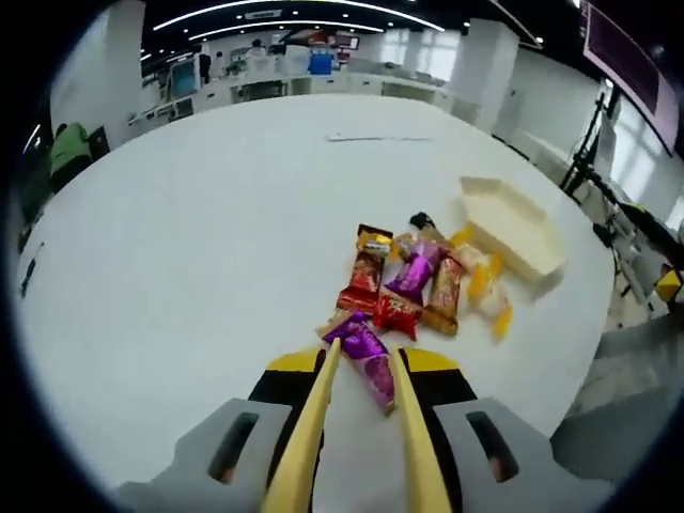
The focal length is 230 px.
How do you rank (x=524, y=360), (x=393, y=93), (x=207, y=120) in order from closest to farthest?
1. (x=524, y=360)
2. (x=207, y=120)
3. (x=393, y=93)

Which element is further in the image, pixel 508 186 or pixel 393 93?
pixel 393 93

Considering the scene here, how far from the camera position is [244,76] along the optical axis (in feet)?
4.74

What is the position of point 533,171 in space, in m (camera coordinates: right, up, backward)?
(0.617, 0.289, -0.584)

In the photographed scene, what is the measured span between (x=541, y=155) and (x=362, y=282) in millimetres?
2431

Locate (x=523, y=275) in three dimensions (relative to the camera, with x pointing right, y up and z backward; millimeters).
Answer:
(203, -27, -227)

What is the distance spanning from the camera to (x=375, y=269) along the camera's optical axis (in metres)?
0.20

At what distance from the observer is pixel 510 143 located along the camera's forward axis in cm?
345.2

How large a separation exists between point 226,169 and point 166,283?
0.23 meters

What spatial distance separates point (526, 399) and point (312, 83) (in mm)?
2480

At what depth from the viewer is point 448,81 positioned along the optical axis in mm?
3348

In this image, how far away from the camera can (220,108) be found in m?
0.66

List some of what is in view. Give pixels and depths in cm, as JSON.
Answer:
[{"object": "purple candy", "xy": [367, 353], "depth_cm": 14.7}, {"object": "thin flat strip", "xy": [381, 138], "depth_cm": 46.7}]

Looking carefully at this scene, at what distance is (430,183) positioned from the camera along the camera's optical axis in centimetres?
35.2

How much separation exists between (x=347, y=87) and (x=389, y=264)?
239.6 cm

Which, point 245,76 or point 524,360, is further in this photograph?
point 245,76

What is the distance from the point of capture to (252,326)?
0.16 metres

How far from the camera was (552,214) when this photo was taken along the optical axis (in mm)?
386
